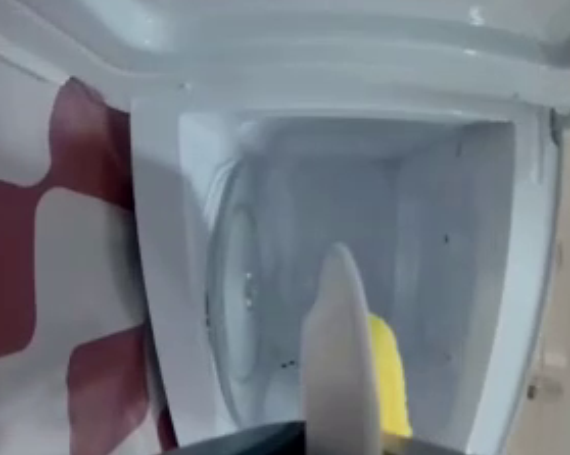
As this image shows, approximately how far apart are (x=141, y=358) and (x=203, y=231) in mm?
89

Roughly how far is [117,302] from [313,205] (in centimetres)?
29.3

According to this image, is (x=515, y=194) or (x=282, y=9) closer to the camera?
(x=282, y=9)

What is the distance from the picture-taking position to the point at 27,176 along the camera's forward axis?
0.341 ft

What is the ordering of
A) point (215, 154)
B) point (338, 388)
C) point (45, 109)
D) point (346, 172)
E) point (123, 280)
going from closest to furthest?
point (338, 388) < point (45, 109) < point (123, 280) < point (215, 154) < point (346, 172)

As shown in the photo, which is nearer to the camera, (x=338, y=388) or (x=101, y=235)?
(x=338, y=388)

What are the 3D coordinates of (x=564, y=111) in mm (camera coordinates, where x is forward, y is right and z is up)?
(125, 145, 67)

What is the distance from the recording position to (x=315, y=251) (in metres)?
0.42

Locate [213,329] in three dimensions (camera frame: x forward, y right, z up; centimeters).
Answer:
(18.5, -4.6, -6.4)

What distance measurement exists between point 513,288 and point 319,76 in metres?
0.16

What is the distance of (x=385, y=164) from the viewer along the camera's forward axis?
38.7 centimetres

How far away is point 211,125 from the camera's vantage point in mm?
180

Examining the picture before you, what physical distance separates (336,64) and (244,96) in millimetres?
47

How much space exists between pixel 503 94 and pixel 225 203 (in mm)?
171

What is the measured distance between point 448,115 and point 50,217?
19.5 centimetres

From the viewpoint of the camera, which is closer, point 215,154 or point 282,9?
point 282,9

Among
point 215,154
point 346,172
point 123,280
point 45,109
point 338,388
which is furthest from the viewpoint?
point 346,172

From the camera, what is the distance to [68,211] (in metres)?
0.13

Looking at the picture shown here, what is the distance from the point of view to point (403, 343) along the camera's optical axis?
36.3 cm

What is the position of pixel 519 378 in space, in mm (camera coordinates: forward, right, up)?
(155, 155, -96)

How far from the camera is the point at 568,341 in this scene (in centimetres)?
108.0

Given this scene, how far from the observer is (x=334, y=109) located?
15.2 cm

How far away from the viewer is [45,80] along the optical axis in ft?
0.36
